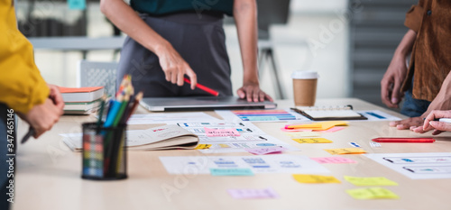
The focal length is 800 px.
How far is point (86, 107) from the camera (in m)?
1.97
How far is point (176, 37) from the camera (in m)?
2.34
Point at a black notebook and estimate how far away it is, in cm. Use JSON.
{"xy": [329, 113], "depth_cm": 200.6}
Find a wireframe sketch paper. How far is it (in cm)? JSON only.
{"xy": [243, 163], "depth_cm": 146.0}
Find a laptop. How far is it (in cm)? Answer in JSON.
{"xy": [201, 104], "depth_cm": 211.5}
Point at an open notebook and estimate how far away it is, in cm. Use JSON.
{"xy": [148, 139], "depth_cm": 159.1}
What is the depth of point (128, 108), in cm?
135.4
